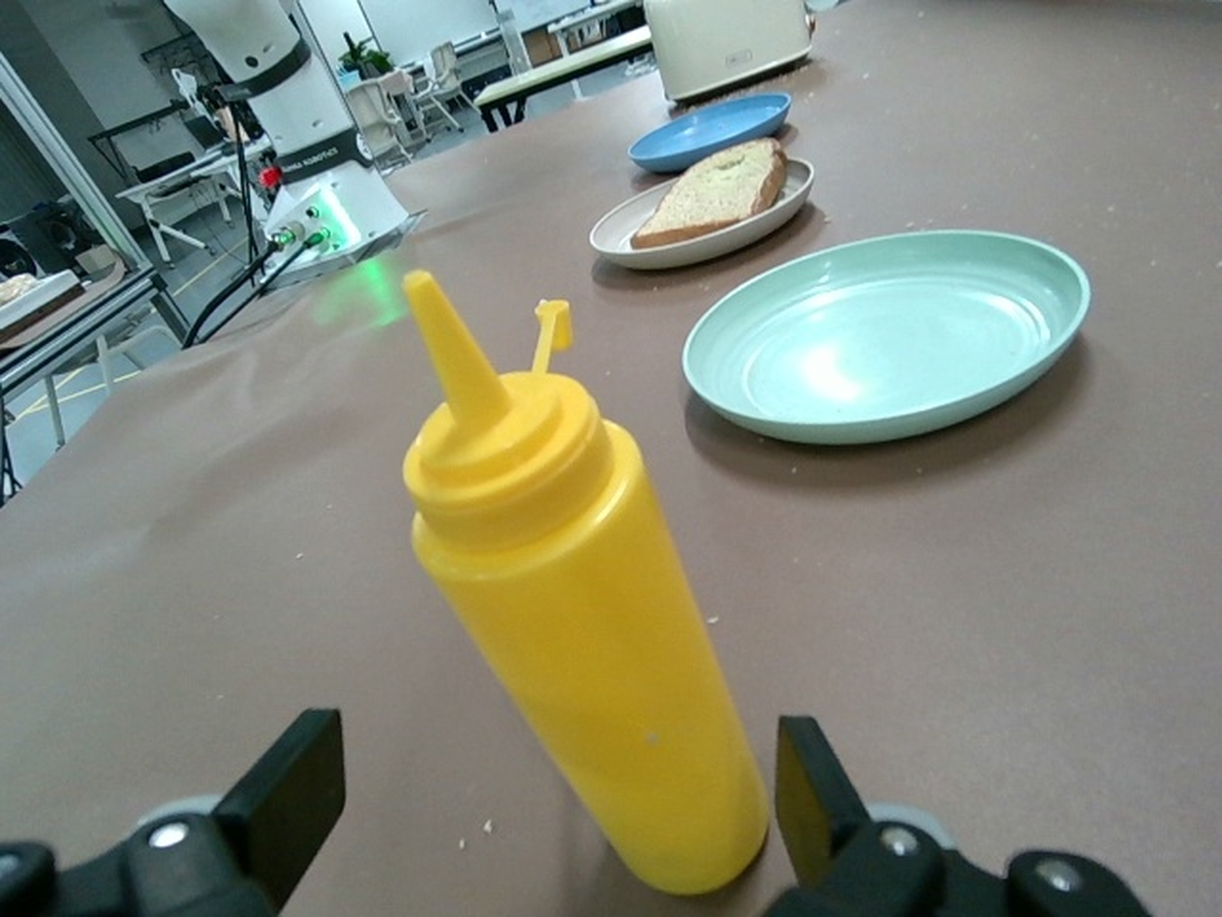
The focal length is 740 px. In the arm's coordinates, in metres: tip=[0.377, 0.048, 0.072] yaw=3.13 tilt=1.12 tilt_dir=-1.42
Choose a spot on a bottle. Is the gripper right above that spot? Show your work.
Bottle: at (575, 612)
Spot straight below the gripper: (567, 730)
Error right in the image ≈ 0.017 m
Error up in the image ≈ -0.005 m, ignoring height (the point only appears above the landing spot because of the viewpoint)
Image right, in the arm's axes = (cos(yaw), sin(yaw)) = (cos(3.13), sin(3.13)) = (-1.000, 0.012)
Image up, in the arm's axes = (-sin(yaw), cos(yaw)) = (-0.012, -1.000)
Move = error right × image right + error up × image up = 0.017 × (-1.000, 0.012) + (-0.005) × (-0.012, -1.000) = (-0.017, 0.005) m
New position = tip + move = (0.377, 0.048) + (-0.017, 0.005) = (0.360, 0.053) m
Distance to move = √((-0.017)² + 0.005²) = 0.018 m
Lined up (within 0.02 m)? 0.018 < 0.02, so yes
